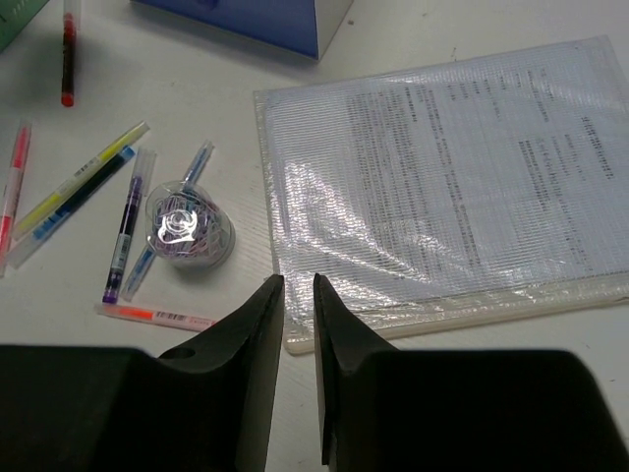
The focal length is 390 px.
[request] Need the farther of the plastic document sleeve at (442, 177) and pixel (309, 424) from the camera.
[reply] The plastic document sleeve at (442, 177)
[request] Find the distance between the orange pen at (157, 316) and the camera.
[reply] 30 cm
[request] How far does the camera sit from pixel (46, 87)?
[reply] 39 cm
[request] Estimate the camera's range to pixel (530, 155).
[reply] 32 cm
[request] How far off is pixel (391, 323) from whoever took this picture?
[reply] 29 cm
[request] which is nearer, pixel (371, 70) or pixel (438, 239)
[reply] Pixel (438, 239)
